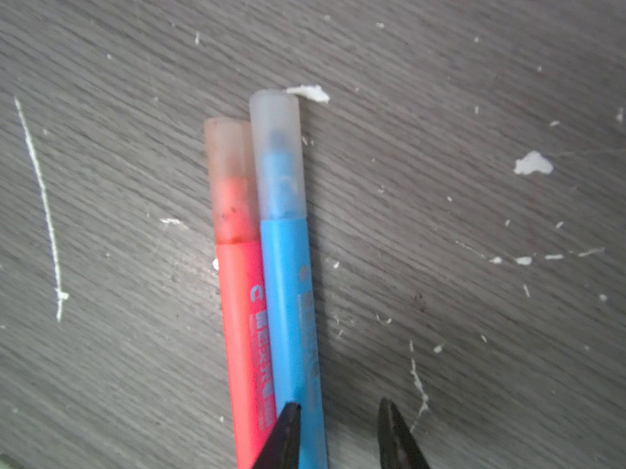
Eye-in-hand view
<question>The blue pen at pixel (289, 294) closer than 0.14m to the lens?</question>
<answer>Yes</answer>
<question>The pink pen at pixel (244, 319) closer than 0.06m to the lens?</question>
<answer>No</answer>
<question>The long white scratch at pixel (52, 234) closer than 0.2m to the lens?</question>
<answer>Yes</answer>
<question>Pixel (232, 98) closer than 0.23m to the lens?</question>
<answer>Yes</answer>
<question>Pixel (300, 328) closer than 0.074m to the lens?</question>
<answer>No</answer>
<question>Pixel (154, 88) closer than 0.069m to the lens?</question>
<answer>No</answer>
